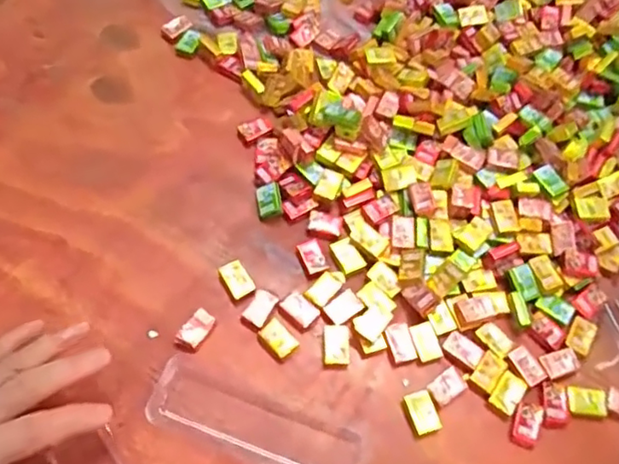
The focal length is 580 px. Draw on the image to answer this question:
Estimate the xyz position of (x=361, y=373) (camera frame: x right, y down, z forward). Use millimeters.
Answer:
(34, 94, 387)

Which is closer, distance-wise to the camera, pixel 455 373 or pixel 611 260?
pixel 455 373

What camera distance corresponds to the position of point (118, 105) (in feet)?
1.56

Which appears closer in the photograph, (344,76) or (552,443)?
(552,443)

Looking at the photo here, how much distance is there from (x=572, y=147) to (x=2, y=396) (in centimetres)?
42.7

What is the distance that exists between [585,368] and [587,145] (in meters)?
0.18

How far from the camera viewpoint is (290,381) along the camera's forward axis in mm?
380

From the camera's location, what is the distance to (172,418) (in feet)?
1.18

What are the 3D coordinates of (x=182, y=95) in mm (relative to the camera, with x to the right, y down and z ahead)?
(-106, -113, 483)

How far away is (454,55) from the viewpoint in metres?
0.52

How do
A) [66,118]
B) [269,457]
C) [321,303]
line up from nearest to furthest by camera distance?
1. [269,457]
2. [321,303]
3. [66,118]

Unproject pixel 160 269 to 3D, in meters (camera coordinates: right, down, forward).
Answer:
(-0.106, 0.027, 0.413)

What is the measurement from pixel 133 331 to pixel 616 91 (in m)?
0.45

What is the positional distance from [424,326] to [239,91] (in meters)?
0.25

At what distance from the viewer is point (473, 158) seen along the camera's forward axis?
45.1 centimetres

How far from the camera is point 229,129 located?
47.2 cm

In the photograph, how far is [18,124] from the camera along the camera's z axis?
0.46 metres

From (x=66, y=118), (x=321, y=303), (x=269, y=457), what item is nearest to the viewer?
(x=269, y=457)

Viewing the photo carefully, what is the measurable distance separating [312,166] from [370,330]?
140mm

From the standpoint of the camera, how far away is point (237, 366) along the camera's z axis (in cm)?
38.0

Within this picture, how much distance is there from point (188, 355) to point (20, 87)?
269 millimetres

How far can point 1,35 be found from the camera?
0.50 m

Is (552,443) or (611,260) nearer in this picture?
(552,443)
